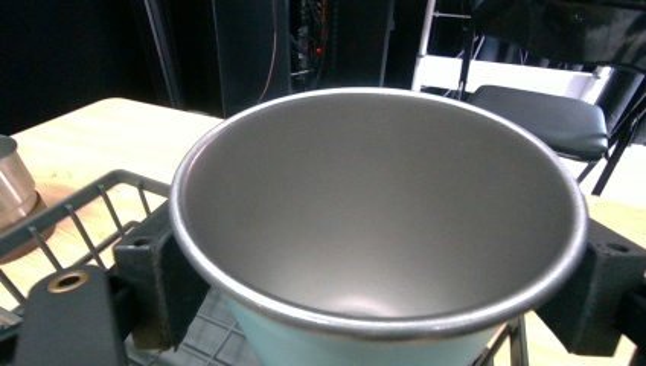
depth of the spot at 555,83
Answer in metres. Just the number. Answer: 1.456
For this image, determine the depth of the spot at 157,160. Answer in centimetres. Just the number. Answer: 40.1
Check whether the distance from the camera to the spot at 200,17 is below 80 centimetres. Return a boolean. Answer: false
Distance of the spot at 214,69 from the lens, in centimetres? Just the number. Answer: 136.4
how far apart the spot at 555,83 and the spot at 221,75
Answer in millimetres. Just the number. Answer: 1453
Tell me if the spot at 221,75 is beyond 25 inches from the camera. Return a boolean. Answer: true
